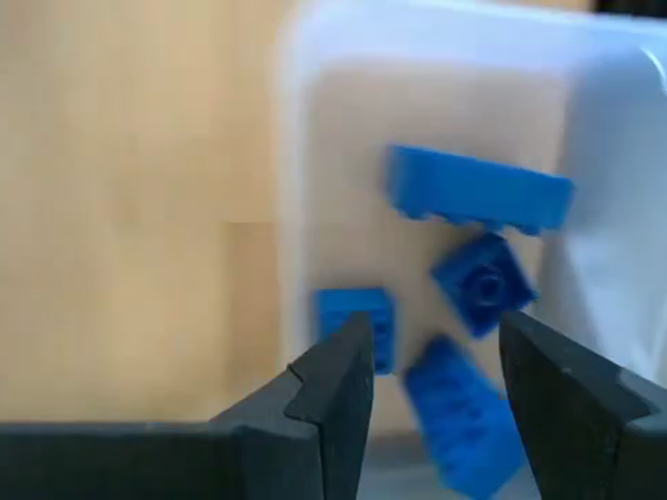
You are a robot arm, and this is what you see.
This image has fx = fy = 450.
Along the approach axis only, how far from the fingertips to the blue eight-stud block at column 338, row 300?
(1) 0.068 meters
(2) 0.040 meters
(1)

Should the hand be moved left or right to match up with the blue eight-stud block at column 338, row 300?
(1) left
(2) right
(1)

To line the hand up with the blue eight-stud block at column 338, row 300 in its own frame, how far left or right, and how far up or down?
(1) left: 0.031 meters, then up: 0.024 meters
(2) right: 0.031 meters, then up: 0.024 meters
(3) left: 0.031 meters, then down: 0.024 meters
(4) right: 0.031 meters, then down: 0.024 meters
(3)

